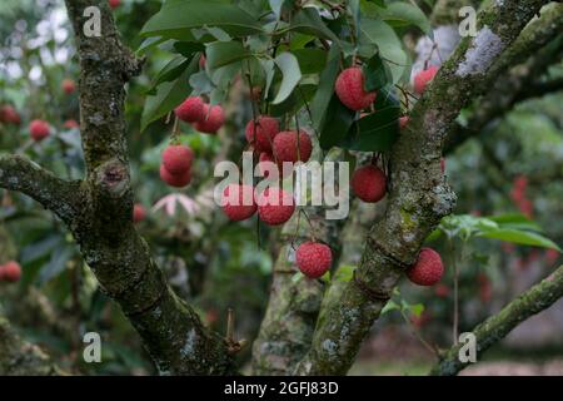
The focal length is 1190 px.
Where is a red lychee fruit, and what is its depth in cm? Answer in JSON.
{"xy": [353, 89], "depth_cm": 98.7}
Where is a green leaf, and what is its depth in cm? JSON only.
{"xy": [325, 88], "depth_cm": 101.8}
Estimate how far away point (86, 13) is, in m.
1.042
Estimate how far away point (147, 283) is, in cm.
115.7
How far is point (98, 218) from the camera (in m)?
1.087
